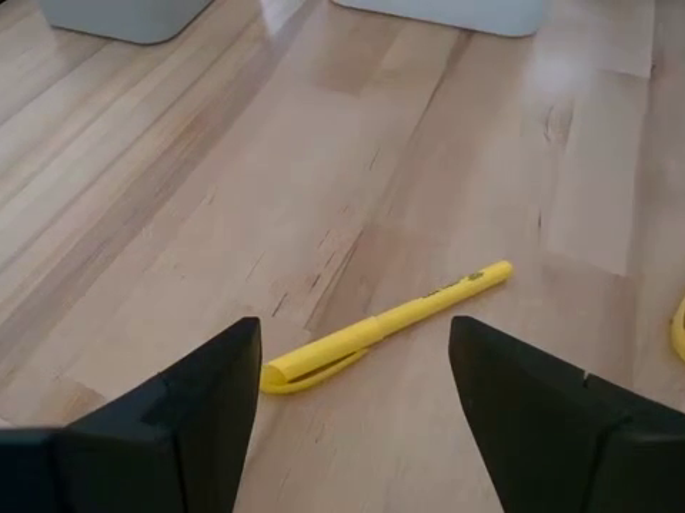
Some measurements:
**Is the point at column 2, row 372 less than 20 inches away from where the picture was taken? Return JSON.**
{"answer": true}

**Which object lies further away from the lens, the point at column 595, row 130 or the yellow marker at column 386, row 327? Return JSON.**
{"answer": "point at column 595, row 130"}

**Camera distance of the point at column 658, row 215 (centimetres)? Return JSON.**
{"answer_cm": 26.9}

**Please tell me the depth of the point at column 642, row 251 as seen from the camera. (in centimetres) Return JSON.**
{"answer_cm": 25.3}

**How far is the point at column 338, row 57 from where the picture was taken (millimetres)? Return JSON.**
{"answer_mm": 356}

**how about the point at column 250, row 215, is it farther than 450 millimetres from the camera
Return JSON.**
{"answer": false}

